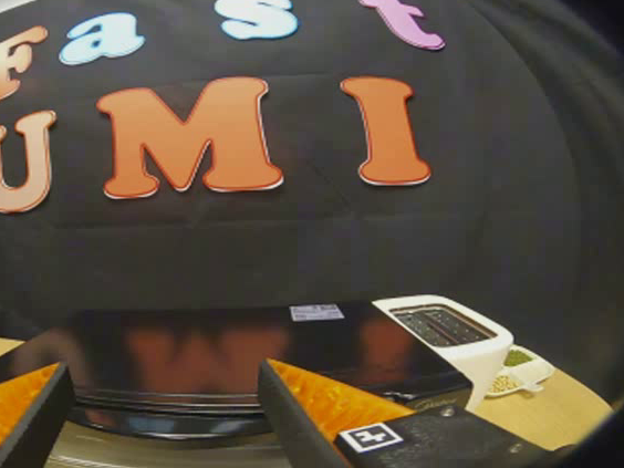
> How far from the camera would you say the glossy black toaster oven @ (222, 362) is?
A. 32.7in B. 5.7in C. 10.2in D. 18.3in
C.
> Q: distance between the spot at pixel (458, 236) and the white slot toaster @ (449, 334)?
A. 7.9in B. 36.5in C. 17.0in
C.
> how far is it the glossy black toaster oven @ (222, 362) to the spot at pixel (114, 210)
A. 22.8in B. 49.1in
A.
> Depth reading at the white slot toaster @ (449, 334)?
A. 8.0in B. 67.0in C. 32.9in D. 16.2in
D.
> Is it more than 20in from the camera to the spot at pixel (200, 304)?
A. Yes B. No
A.
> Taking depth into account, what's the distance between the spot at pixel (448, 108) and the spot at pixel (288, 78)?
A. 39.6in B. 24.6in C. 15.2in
C.
